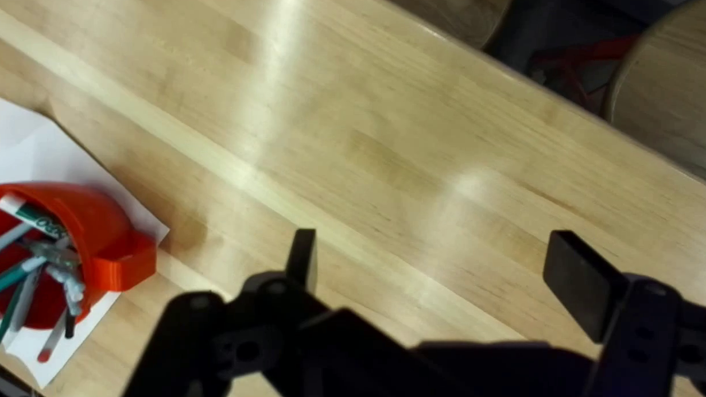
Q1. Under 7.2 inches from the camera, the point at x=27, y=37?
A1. No

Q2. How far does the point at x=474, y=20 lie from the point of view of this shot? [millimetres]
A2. About 637 millimetres

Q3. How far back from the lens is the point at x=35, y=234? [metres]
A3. About 0.443 metres

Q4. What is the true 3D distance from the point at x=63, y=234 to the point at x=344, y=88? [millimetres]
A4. About 323 millimetres

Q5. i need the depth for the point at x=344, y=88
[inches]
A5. About 13.7 inches

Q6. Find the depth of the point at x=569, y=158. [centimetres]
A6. About 32.0 centimetres

